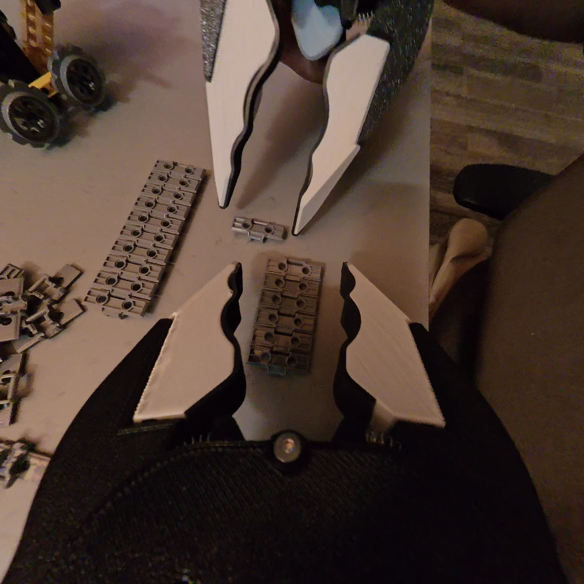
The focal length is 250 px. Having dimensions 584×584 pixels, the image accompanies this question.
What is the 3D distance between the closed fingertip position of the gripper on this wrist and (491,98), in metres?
2.05

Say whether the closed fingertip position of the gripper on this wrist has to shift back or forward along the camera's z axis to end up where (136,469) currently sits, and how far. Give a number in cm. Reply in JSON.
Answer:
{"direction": "back", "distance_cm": 10.1}

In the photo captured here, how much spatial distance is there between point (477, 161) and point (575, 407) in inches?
61.97

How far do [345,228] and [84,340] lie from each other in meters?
0.19

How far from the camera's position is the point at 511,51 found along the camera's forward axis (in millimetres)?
1592

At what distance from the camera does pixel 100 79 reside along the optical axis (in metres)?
0.20

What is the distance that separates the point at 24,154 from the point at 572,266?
377 millimetres

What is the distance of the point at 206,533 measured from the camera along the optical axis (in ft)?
0.13

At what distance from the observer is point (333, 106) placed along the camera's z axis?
0.412 ft

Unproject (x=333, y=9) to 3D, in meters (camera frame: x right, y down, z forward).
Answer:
(0.020, -0.137, 0.119)

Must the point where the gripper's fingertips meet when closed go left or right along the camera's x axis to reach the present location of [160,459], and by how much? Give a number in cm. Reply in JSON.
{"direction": "left", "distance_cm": 2.7}

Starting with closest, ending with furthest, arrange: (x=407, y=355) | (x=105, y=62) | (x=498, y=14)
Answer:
(x=407, y=355), (x=498, y=14), (x=105, y=62)

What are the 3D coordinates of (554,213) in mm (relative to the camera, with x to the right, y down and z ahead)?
(167, -50, 155)

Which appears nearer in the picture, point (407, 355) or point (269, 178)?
point (407, 355)

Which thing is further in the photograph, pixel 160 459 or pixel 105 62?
pixel 105 62

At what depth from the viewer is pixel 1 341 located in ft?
0.45

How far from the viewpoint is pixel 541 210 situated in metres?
0.16

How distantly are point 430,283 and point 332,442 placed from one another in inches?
11.25

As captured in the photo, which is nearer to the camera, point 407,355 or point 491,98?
point 407,355

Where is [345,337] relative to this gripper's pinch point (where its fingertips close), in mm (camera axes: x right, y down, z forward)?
(35, 44, 8)

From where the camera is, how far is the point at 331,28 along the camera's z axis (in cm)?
12.5

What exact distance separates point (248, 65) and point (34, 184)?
182mm

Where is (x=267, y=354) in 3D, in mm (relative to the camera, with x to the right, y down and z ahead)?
(-15, 38, 148)

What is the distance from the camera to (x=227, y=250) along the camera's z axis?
175mm

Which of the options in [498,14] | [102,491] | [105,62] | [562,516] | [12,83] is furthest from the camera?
[105,62]

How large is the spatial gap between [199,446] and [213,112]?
0.15 meters

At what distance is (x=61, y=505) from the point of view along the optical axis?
4.7 centimetres
